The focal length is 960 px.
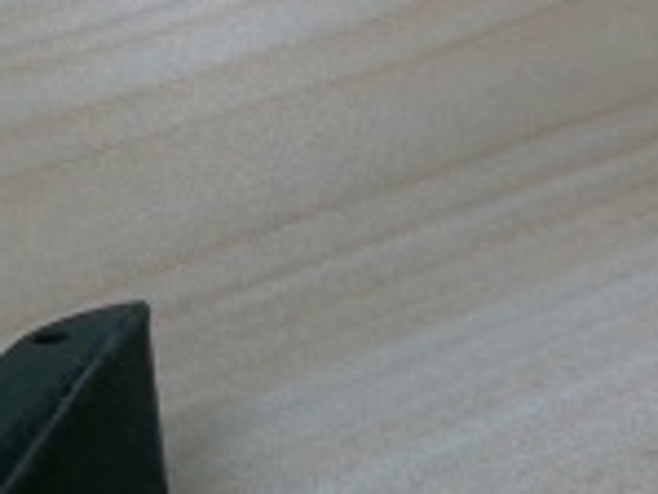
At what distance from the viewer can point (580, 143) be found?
0.124 meters

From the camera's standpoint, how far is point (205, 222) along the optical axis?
0.124 m

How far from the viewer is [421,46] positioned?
13.6cm

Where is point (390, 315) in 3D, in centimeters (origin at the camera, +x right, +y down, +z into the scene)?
(0.8, 0.8, 11.4)

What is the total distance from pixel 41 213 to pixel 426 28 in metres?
0.058

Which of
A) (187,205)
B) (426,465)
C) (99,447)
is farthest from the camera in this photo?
(187,205)

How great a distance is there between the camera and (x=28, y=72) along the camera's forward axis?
14.0cm

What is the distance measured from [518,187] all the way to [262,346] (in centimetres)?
3.8

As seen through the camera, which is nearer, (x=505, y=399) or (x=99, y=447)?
(x=99, y=447)

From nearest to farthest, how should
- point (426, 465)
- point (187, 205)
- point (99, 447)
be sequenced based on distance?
point (99, 447) < point (426, 465) < point (187, 205)

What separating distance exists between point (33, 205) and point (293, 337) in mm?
39

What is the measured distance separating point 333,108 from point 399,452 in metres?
0.050

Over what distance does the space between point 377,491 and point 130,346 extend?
35mm

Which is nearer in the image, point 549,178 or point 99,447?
point 99,447

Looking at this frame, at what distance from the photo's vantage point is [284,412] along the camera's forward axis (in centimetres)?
10.9

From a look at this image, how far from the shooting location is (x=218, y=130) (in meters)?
0.131

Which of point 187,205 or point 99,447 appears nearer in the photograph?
point 99,447

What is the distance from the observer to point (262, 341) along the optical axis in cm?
11.4

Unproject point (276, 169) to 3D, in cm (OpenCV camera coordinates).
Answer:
(-0.6, -1.0, 12.7)

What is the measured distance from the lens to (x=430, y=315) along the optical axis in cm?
11.3

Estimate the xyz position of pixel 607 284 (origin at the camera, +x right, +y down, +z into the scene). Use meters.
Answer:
(0.034, 0.005, 0.113)

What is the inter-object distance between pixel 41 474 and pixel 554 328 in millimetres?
63

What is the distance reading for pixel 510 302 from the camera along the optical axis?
0.113 meters
